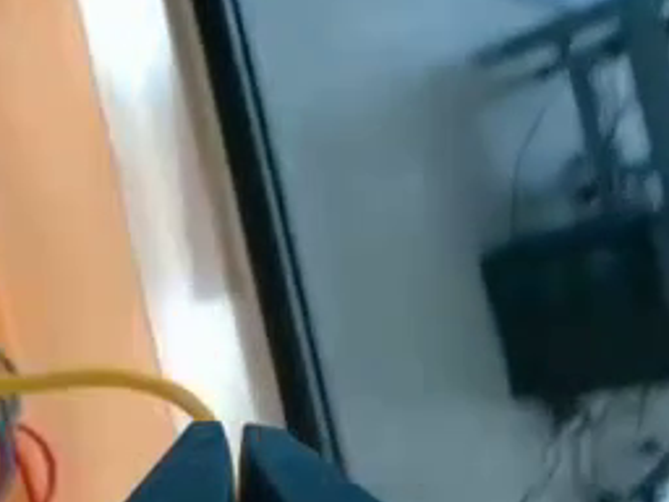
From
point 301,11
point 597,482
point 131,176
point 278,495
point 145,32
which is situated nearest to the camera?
point 278,495

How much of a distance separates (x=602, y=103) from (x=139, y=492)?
3.329 meters

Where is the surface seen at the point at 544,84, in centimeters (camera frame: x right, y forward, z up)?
(77.5, 353.0, 62.5)

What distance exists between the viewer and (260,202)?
439mm

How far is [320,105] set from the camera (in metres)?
2.260

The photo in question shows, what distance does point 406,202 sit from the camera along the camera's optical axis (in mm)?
2503

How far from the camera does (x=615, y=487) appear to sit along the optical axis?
321.9 centimetres

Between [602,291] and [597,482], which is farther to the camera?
[597,482]

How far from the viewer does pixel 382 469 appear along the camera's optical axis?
209.5cm

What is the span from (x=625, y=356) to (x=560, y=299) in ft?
0.785

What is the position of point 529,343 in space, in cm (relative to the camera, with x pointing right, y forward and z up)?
(57.3, 273.2, -28.7)

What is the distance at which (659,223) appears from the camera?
2.559 metres

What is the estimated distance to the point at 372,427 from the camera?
2.106 m

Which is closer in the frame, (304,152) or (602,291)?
(304,152)

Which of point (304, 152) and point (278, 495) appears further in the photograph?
point (304, 152)

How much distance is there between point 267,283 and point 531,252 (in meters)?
2.354

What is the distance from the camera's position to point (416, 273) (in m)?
2.450

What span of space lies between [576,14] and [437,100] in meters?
0.603

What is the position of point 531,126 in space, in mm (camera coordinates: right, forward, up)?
(702, 3391, 450)

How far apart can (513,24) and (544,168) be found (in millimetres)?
595

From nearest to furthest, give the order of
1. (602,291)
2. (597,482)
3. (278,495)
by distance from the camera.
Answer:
(278,495)
(602,291)
(597,482)

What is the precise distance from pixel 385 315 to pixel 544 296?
0.649 metres

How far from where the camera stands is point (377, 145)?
2453mm
